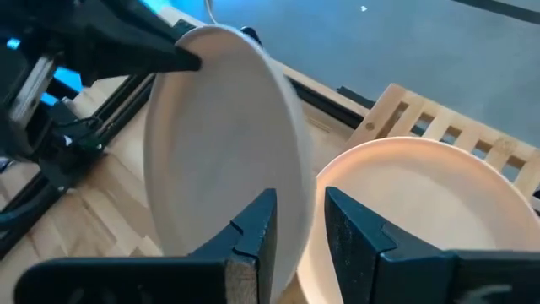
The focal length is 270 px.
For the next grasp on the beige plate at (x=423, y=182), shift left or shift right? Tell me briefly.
Right, judging by the image.
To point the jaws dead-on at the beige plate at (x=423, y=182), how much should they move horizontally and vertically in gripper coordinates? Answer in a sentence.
Shift 0.124 m right and 0.058 m down.
